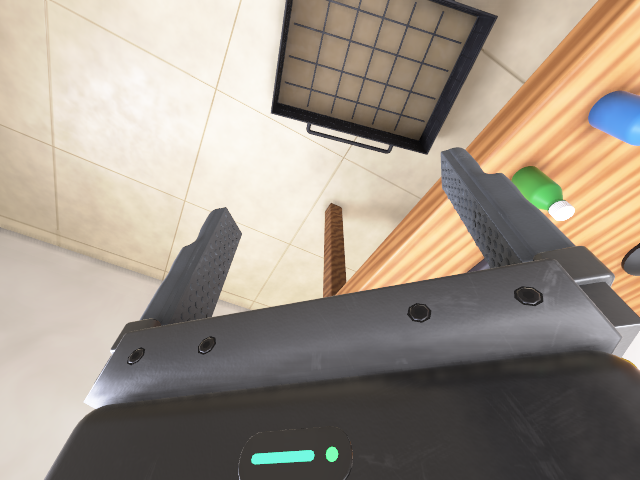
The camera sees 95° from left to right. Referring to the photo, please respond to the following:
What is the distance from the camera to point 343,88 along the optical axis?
114.6cm

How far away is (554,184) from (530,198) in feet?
0.12

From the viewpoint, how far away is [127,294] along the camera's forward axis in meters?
1.74

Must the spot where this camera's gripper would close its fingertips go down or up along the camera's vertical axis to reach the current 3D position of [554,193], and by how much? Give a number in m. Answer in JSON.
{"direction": "up", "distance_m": 0.052}

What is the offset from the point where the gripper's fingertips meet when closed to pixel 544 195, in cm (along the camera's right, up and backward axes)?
(35.7, 4.9, -31.8)

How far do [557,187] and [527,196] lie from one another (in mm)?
41

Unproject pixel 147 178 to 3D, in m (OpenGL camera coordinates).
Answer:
(-0.851, 0.303, -1.438)

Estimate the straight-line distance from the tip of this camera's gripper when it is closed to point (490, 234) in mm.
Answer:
79

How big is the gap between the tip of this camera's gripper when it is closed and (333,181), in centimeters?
129.8

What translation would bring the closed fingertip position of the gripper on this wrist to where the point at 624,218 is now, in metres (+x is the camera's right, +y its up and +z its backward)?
(0.613, 0.021, -0.439)

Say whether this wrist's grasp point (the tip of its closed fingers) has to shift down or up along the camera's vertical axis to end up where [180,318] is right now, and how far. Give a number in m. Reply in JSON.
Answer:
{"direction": "down", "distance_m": 0.051}

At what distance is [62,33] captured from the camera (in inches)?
42.05

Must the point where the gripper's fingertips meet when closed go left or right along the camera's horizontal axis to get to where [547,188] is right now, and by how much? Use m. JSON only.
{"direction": "right", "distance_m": 0.362}

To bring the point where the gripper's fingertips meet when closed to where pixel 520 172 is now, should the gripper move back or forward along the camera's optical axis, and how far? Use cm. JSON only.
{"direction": "forward", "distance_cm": 37.0}

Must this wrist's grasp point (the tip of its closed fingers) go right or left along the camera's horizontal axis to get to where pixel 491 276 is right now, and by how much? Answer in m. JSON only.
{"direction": "right", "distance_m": 0.031}

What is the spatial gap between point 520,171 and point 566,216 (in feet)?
0.38

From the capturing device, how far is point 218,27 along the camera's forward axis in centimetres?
104.5

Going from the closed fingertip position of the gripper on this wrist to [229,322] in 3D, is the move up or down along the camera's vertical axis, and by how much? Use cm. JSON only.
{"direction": "down", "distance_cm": 4.4}

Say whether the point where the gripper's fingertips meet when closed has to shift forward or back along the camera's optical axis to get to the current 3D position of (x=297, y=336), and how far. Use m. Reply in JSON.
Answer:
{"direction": "back", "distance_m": 0.088}

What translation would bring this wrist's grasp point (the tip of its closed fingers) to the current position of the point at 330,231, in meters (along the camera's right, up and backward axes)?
(0.042, 0.016, -1.160)
